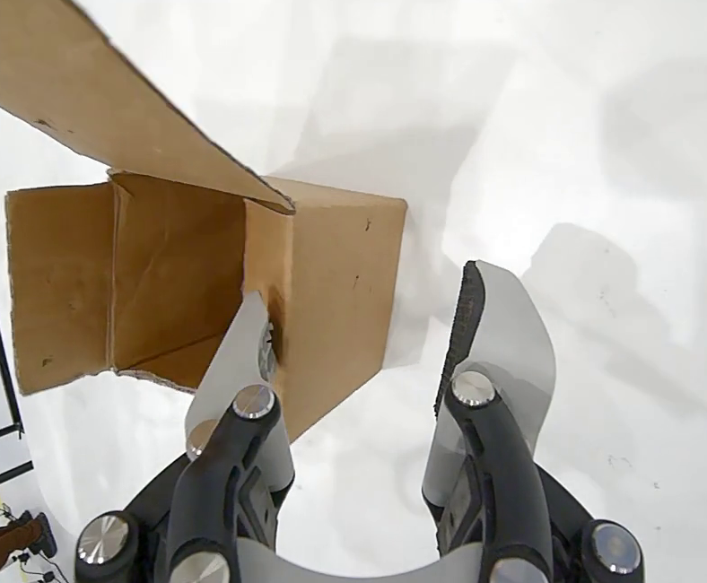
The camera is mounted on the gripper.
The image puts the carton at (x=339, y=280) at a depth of 147 millimetres.
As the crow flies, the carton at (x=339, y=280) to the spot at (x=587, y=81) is 107 millimetres.
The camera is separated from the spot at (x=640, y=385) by 143 millimetres.
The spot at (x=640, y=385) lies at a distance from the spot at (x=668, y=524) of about 55 millimetres.
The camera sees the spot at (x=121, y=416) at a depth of 338 millimetres.
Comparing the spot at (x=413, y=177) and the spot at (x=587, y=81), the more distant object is the spot at (x=413, y=177).
